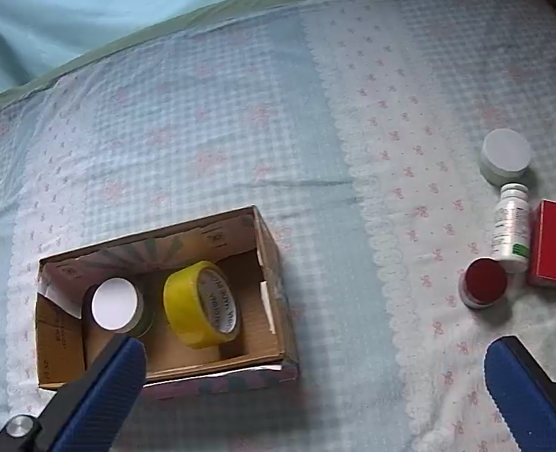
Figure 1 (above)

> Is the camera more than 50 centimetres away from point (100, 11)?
Yes
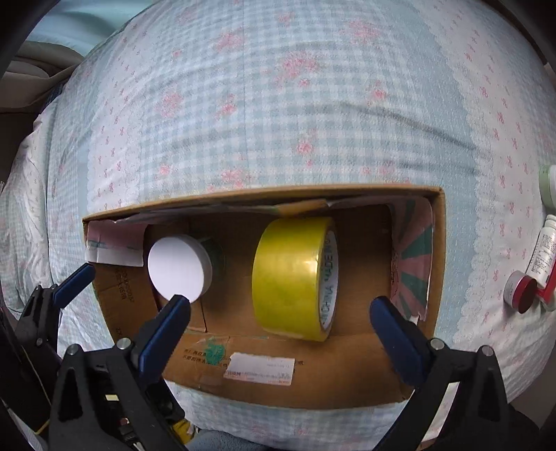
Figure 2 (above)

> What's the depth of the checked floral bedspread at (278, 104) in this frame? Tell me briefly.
Roughly 19.0 centimetres from the viewpoint.
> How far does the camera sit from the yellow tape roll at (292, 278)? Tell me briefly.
Maybe 11.7 centimetres.
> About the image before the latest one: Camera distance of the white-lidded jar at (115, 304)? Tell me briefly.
Around 47.6 centimetres.
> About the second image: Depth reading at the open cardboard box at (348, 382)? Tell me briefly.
Maybe 14.5 centimetres.
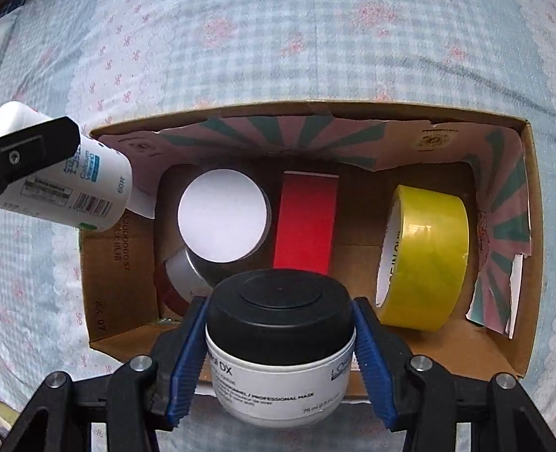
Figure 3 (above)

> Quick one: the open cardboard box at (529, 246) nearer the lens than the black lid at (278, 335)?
No
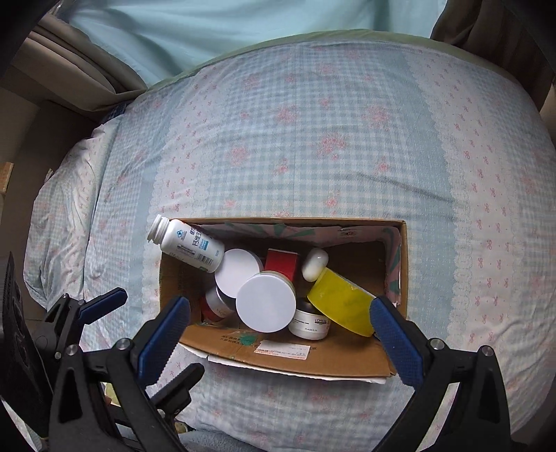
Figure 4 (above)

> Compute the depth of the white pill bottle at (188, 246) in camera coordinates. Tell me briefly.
The camera is 25.8 centimetres from the white pill bottle at (188, 246).
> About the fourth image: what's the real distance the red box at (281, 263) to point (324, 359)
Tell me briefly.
About 13.6 centimetres.
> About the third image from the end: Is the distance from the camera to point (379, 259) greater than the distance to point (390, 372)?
Yes
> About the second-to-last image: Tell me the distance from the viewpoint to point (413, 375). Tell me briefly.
Approximately 6.7 centimetres.
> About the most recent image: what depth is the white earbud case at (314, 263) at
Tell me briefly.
That's 25.6 centimetres.
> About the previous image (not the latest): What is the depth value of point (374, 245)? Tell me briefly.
23.9 centimetres, roughly.
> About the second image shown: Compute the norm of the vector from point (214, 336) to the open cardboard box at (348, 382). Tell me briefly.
roughly 15.9 centimetres
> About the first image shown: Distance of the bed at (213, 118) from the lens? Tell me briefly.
The depth is 63.2 centimetres.
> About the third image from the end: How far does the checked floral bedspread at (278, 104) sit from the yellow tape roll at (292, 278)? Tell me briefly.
Approximately 17.6 centimetres.
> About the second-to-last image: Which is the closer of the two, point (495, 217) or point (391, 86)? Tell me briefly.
Point (495, 217), it seems.
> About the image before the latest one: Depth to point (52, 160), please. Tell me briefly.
9.6 centimetres from the camera.
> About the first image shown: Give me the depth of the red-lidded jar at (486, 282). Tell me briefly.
The camera is 40.9 centimetres from the red-lidded jar at (486, 282).
